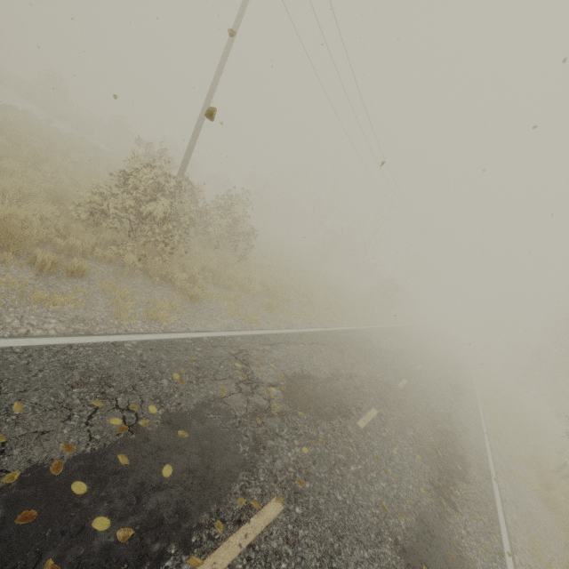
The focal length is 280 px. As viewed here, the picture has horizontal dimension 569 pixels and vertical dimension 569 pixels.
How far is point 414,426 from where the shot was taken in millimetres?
8633

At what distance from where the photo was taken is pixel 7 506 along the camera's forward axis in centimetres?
245

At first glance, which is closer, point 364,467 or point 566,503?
point 364,467

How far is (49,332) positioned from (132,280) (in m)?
3.00

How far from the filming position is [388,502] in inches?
202

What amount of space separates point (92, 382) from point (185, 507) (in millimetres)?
2079

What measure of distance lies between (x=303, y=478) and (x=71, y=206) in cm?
841

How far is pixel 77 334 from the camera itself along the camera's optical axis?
4746mm

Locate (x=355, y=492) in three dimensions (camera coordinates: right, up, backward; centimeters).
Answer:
(121, -356, -486)

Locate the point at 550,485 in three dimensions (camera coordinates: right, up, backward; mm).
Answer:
(10405, -7869, -11117)

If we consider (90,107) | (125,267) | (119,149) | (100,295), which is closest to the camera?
(100,295)

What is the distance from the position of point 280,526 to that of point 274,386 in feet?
9.26

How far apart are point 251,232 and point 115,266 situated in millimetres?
7834

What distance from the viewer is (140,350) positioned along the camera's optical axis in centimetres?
506

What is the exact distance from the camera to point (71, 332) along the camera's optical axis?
15.5 ft

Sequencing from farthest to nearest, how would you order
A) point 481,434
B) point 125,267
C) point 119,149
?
point 119,149, point 481,434, point 125,267

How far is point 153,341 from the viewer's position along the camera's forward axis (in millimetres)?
5488

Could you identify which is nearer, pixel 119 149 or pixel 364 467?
pixel 364 467

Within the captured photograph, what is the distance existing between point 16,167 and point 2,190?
5.76 ft

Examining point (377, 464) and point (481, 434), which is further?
point (481, 434)
